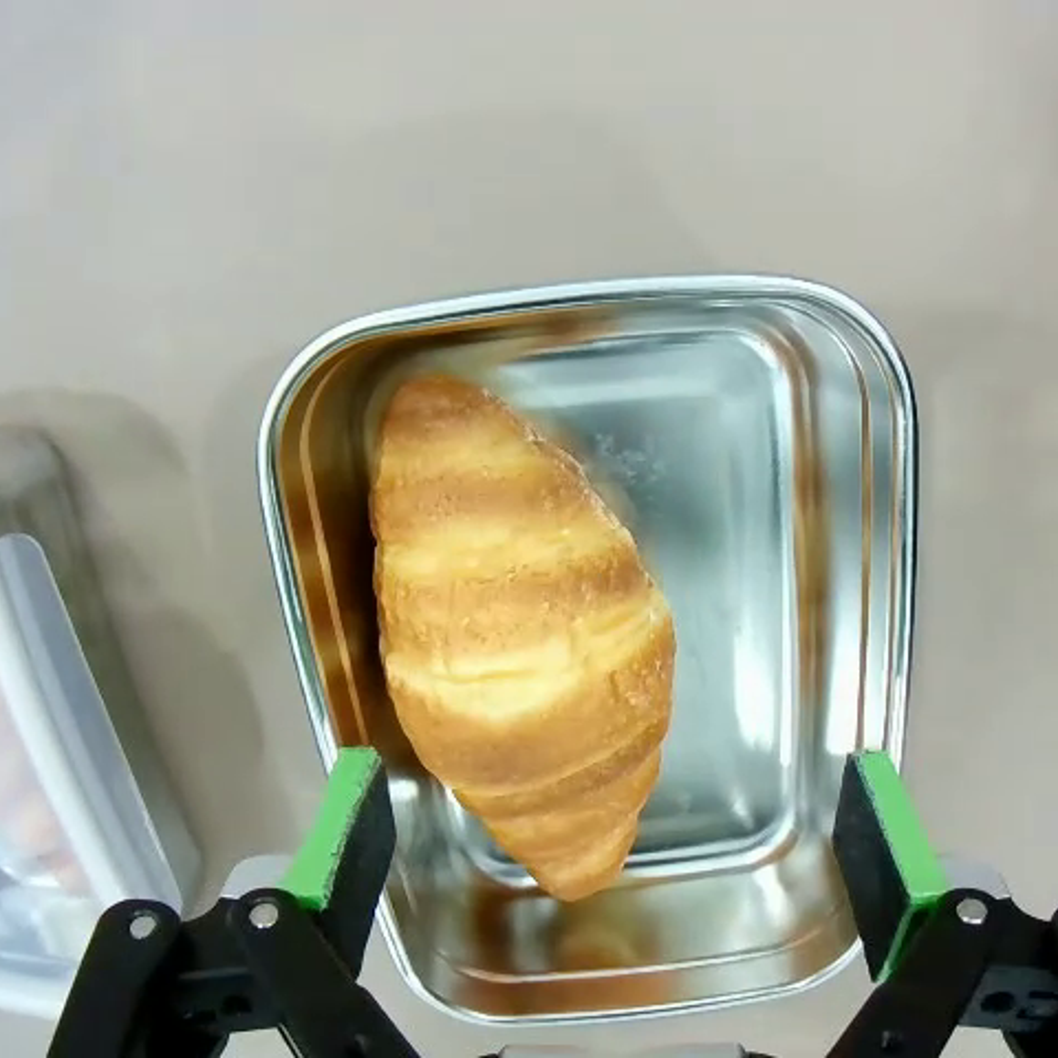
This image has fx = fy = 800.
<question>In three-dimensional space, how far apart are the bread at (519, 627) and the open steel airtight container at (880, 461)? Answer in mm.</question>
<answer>Around 82 mm, point to point.</answer>
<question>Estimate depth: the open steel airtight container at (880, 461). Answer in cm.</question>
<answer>Roughly 15.6 cm.</answer>
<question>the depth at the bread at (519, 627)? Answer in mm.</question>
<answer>The depth is 164 mm.</answer>
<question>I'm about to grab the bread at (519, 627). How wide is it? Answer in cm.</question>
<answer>I'd say 6.7 cm.</answer>
